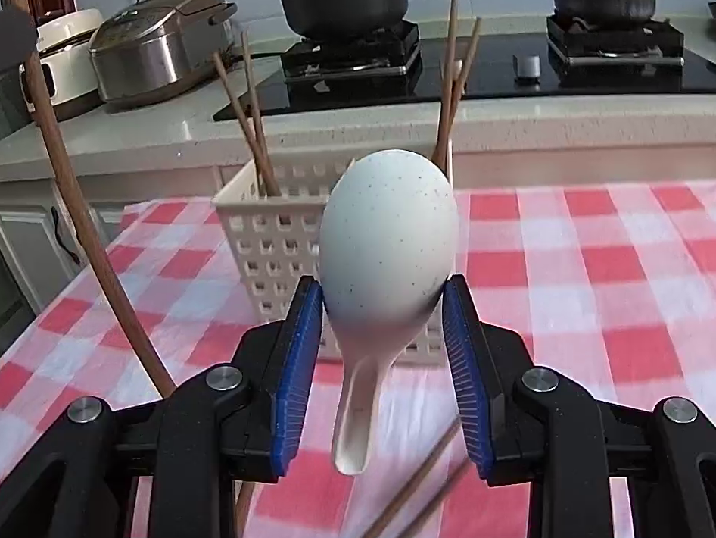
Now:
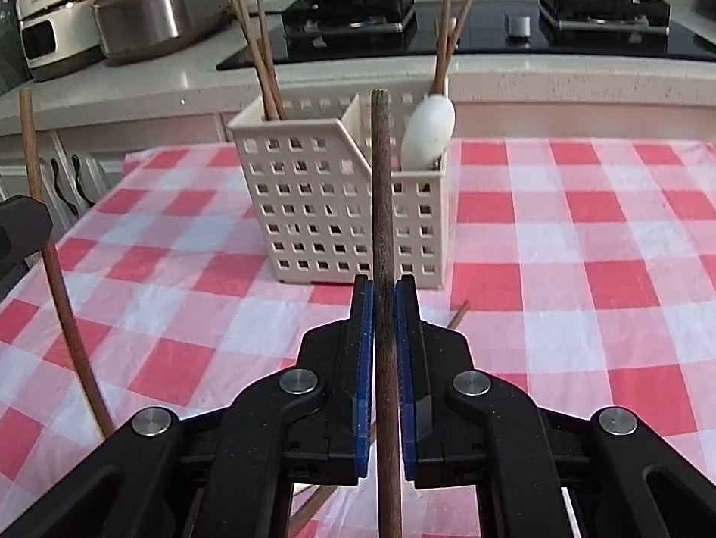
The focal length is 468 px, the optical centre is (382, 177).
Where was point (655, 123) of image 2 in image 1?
[673, 164]
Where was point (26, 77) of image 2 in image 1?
[27, 120]
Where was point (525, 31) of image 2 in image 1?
[535, 71]
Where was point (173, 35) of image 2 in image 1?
[172, 80]
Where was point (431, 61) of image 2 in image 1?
[436, 110]
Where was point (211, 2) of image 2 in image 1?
[210, 45]
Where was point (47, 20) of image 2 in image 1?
[45, 63]
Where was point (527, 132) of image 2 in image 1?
[540, 181]
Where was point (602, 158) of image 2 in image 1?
[619, 206]
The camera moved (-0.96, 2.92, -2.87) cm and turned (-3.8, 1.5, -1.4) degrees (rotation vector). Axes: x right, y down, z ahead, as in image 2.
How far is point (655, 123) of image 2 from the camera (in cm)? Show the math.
In image 1: (673, 164)
Lens distortion: too large to triangulate
Depth ≈ 53.1 cm
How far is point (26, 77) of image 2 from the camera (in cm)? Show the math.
In image 1: (27, 120)
Lens distortion: too large to triangulate
Depth ≈ 117.8 cm
